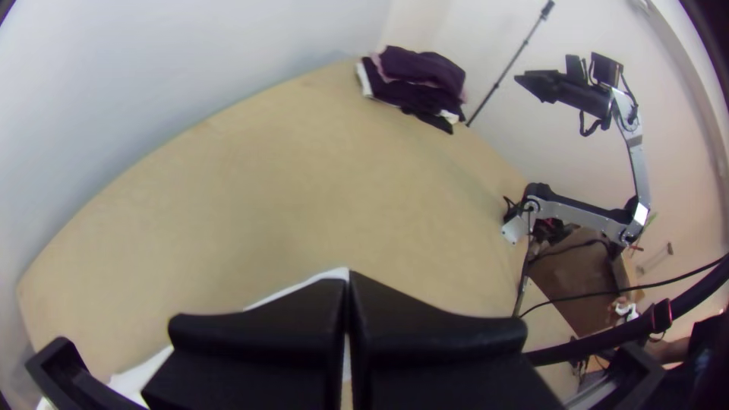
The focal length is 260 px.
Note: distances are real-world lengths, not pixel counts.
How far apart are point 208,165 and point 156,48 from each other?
0.256 meters

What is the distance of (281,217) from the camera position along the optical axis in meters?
0.419

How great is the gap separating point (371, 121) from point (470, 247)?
37.2 cm

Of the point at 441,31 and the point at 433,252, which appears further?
the point at 441,31

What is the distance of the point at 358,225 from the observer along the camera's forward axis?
17.78 inches

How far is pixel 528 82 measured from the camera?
0.350 m

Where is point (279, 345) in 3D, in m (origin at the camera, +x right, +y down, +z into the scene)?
(-0.011, 0.022, 0.038)

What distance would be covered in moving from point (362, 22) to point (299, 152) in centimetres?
65.5

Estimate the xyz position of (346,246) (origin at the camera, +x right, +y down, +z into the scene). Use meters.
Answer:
(0.001, 0.059, 0.424)

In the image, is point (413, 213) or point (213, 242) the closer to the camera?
point (213, 242)

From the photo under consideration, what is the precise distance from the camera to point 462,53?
1.556 m

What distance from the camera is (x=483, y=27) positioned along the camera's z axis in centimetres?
131.9

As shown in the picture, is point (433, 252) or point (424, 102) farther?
point (424, 102)

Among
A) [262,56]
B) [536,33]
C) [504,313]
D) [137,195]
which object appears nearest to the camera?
[137,195]

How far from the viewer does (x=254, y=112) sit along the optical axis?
1.741 ft

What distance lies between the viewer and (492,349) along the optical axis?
0.126 feet

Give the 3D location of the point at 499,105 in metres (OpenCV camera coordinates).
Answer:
(1.165, -0.800, 1.629)

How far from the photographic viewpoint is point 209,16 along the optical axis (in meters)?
0.348

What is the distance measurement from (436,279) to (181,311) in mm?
417

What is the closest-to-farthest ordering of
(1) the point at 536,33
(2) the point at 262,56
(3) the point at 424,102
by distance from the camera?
1. (2) the point at 262,56
2. (3) the point at 424,102
3. (1) the point at 536,33

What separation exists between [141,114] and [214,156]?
0.187m

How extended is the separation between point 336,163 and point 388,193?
0.386 ft

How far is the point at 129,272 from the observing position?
0.965 feet
